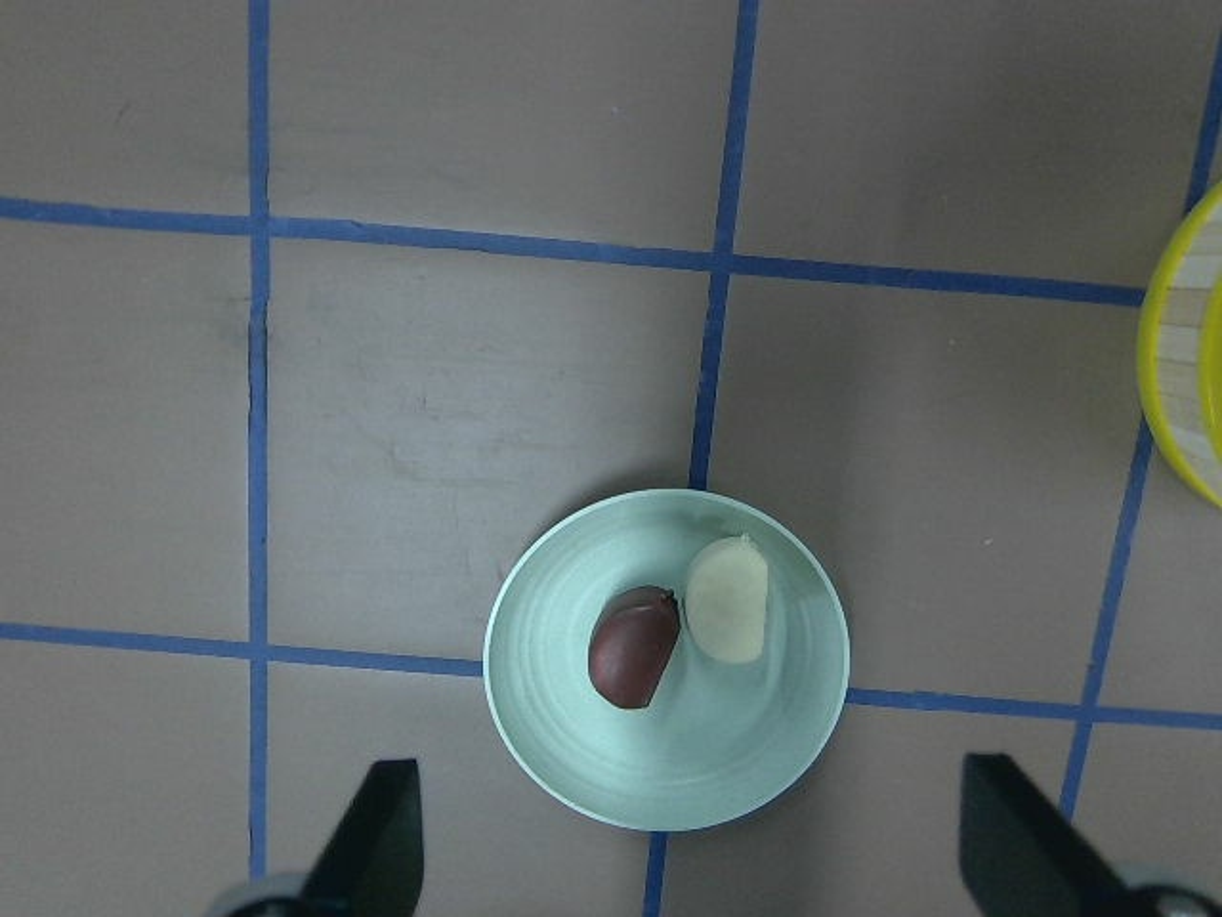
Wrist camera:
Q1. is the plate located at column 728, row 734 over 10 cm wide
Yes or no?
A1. Yes.

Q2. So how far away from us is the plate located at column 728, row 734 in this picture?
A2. 52.3 cm.

